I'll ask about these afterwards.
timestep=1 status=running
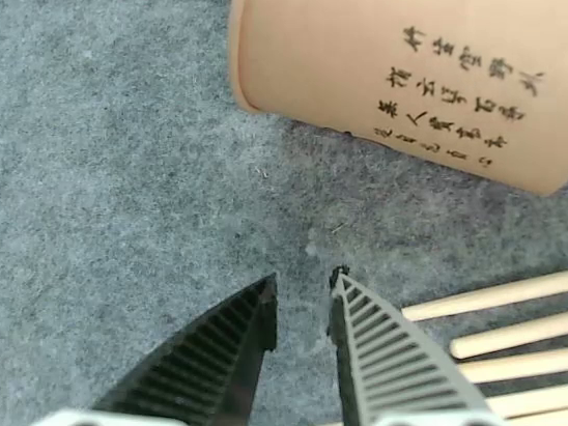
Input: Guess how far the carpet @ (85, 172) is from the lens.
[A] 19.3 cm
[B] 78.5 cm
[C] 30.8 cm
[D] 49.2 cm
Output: [A] 19.3 cm
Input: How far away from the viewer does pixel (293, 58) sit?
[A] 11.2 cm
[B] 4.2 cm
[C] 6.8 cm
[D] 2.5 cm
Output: [A] 11.2 cm
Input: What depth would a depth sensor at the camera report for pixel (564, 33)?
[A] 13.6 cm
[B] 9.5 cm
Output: [B] 9.5 cm
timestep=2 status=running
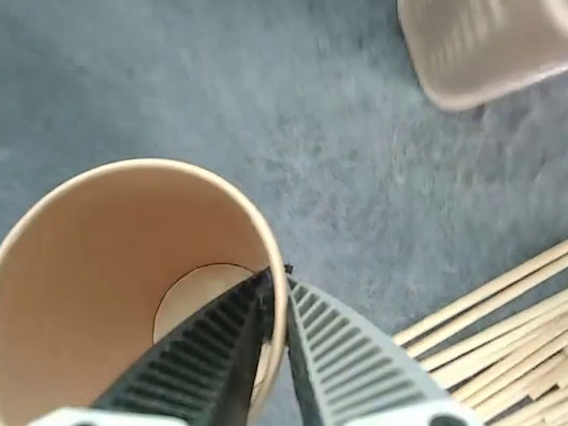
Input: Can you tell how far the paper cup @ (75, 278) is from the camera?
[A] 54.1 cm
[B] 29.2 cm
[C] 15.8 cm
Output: [C] 15.8 cm
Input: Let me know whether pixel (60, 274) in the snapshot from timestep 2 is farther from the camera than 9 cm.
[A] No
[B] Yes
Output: [B] Yes
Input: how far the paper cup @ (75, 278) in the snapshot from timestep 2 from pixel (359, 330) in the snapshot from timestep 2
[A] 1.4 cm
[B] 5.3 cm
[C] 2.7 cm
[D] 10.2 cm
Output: [D] 10.2 cm
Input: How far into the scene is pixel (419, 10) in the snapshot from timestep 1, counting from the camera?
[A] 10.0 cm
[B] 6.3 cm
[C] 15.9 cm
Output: [A] 10.0 cm
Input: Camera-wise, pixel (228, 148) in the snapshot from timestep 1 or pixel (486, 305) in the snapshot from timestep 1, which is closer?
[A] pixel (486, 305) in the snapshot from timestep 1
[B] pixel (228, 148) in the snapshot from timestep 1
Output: [A] pixel (486, 305) in the snapshot from timestep 1
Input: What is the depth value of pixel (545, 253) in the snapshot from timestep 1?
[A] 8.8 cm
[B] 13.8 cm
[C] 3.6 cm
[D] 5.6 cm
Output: [B] 13.8 cm
